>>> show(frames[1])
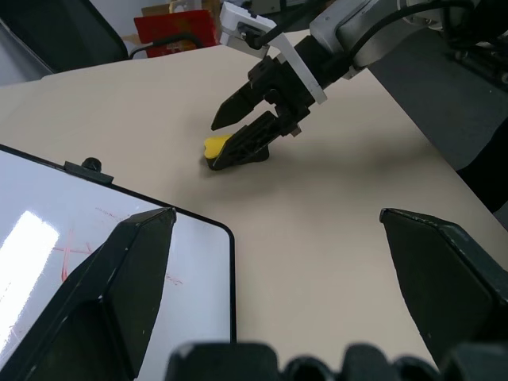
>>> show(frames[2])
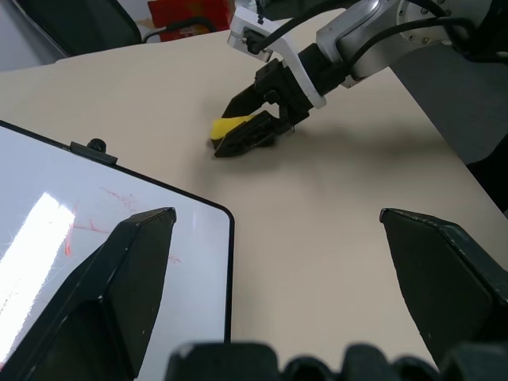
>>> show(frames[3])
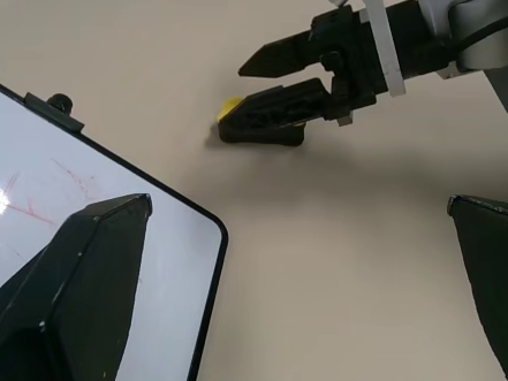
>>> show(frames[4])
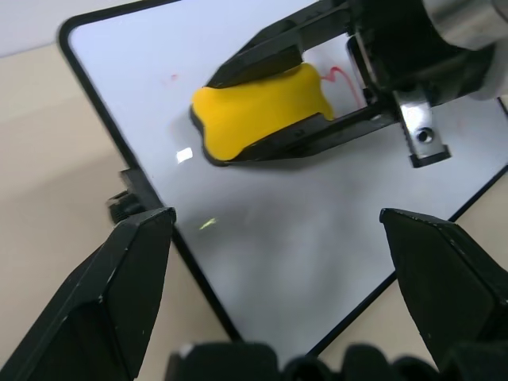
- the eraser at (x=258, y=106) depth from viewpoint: 14.1 cm.
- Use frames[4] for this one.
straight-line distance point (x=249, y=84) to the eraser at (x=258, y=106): 1.1 cm.
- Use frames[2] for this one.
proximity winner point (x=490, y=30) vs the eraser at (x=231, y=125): Point (x=490, y=30).
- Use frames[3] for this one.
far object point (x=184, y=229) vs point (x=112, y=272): Point (x=184, y=229).
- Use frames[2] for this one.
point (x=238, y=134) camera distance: 33.9 cm.
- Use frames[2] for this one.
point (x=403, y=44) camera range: 28.2 cm.
